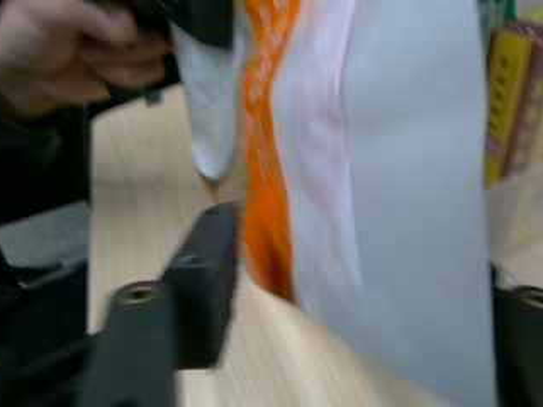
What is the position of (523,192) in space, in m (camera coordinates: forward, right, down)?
(0.175, 0.122, -0.005)

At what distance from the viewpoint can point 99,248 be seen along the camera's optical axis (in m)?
0.298

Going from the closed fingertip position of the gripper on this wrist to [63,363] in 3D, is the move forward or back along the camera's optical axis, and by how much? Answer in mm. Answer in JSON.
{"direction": "back", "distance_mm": 46}

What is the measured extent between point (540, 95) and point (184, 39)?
147 mm

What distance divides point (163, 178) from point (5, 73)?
0.473 feet

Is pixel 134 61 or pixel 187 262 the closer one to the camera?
pixel 187 262

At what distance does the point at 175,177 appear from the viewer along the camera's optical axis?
0.349m

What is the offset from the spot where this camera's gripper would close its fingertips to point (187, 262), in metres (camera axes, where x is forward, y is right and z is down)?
(-0.032, -0.029, 0.006)

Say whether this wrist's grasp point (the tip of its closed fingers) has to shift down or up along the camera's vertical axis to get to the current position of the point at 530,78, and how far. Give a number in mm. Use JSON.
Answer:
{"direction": "up", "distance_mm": 54}

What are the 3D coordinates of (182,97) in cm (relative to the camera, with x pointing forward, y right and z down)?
(48.5, -11.6, -13.9)

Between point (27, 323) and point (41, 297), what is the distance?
2.7cm

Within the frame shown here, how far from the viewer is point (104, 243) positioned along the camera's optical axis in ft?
0.988

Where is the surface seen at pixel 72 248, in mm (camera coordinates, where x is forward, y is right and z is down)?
(1295, -694, 157)

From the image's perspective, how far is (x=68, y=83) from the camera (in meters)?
0.249

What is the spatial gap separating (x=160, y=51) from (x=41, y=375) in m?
0.201

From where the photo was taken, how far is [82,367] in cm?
6.8

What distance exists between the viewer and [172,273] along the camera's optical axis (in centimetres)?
7.8

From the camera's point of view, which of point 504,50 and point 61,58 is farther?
point 61,58

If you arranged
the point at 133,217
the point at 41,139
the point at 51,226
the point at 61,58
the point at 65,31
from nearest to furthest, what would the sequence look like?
the point at 65,31 → the point at 61,58 → the point at 133,217 → the point at 41,139 → the point at 51,226

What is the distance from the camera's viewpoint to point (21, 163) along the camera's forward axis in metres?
0.360

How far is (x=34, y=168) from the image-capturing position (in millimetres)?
376

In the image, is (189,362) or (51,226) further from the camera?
(51,226)

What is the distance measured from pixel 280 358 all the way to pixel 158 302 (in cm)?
14.5

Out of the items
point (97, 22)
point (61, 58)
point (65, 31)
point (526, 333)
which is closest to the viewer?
point (526, 333)

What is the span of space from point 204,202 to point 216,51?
0.566ft

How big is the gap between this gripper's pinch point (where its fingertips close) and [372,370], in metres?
0.109

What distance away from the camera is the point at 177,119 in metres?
0.441
